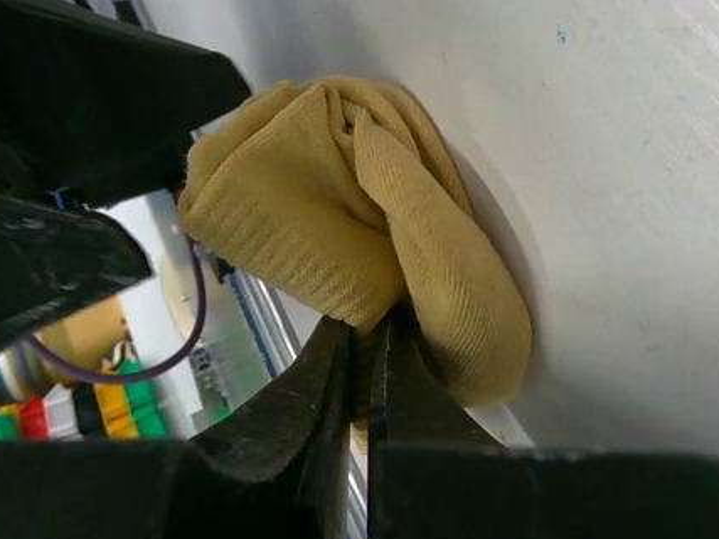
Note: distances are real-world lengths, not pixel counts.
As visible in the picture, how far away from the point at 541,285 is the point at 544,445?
3.7 centimetres

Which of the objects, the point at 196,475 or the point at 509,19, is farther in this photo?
the point at 509,19

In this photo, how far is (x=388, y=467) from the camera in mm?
34

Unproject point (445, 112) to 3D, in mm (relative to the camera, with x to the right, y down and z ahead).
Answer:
(16, -28, 117)

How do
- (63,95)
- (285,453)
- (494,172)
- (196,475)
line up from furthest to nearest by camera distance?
(63,95) → (494,172) → (285,453) → (196,475)

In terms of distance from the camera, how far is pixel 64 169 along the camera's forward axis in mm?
190

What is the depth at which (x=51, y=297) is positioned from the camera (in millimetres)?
121

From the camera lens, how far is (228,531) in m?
0.043

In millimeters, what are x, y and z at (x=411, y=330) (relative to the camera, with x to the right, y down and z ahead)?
(10, 12, 126)

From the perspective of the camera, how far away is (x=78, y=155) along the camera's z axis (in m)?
0.186

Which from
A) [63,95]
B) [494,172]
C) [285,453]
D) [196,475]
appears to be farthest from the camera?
[63,95]

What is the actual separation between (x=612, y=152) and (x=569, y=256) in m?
0.021

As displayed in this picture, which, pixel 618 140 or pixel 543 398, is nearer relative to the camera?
pixel 618 140

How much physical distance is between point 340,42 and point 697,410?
10.6 cm

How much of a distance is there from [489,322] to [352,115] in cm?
4.8

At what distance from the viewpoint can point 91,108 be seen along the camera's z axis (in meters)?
0.176

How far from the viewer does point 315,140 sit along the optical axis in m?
0.125

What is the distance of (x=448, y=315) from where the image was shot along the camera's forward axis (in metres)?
0.113

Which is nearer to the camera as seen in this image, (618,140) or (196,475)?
(196,475)

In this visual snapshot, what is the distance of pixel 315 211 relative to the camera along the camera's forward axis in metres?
0.126

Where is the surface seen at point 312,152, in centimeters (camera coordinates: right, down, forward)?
(-0.9, -2.2, 12.5)

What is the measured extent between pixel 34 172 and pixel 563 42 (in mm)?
164

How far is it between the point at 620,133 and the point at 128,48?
128mm
